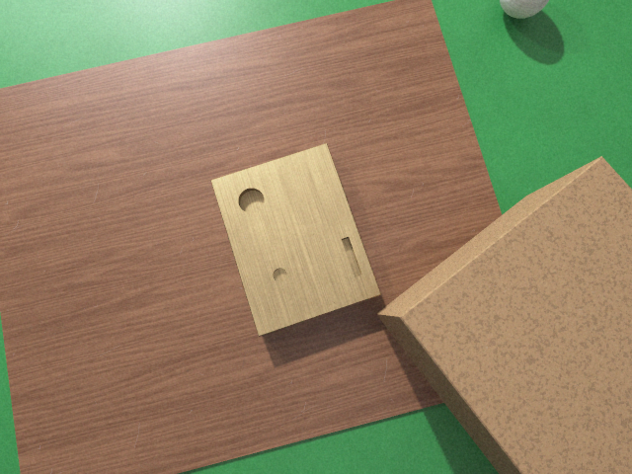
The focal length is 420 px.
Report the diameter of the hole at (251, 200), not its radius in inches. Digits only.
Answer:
0.8
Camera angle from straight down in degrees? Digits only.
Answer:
9
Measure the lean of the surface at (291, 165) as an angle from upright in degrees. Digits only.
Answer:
90
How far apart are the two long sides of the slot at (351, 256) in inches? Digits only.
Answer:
0.2
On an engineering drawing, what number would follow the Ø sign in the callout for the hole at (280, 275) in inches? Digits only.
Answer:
0.4
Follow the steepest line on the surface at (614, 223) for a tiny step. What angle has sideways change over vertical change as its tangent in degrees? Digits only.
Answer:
90
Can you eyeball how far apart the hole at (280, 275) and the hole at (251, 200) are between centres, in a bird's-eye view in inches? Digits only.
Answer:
2.4
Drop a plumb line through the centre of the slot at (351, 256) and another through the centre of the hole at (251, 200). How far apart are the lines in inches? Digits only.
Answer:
3.4
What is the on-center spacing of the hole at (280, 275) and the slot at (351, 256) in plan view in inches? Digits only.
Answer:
2.1
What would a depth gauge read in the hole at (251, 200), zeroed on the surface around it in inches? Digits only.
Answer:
0.3
